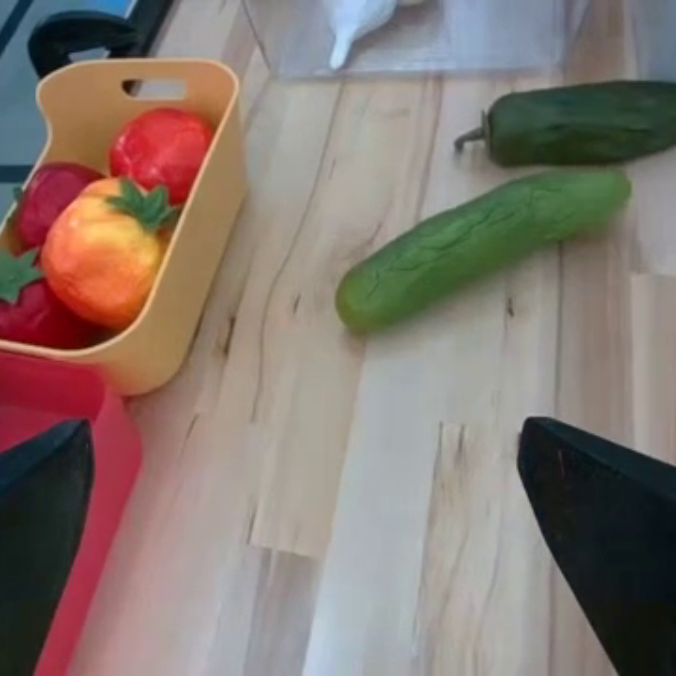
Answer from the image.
1. Where should a text box go to avoid covering the orange-red toy tomato seen at (160, 149), right or left?
right
2. Which way should the gripper drift, right or left, to bump into the orange-yellow bin seen at (85, 104)?
left
3. If this photo were printed on thin paper and viewed from the back against a light, which side would the orange-yellow bin seen at (85, 104) be on, left or right?
right
